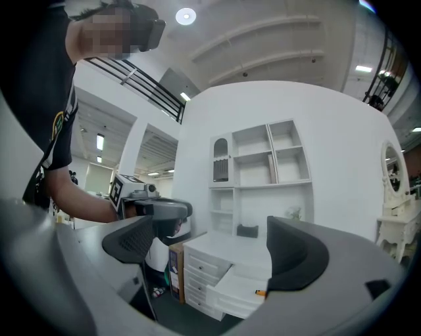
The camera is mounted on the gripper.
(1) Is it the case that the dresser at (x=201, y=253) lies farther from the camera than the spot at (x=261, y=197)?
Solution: No
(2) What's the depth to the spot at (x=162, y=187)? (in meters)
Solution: 4.909 meters or so.
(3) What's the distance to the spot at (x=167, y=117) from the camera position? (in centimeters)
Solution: Roughly 179.9 centimeters from the viewpoint.
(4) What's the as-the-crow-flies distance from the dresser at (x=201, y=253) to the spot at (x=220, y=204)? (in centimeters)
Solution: They're about 67.2 centimeters apart.
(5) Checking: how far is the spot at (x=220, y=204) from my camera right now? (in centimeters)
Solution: 120.1 centimeters or so.
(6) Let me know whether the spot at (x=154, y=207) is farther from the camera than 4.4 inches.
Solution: Yes
